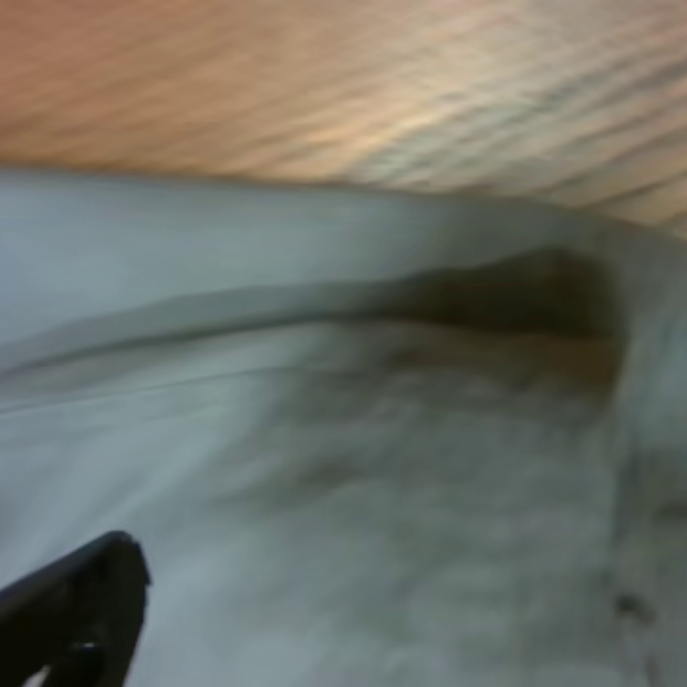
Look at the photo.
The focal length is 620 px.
Q1. Robot, how far forward along the tool axis is the grey cloth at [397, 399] from your fingertips? Answer in inches. Roughly is fine. Tell me briefly.
A1. 3 in from the fingertips.

Q2. aligned with the grey cloth within 0.46 in?
A2. nope

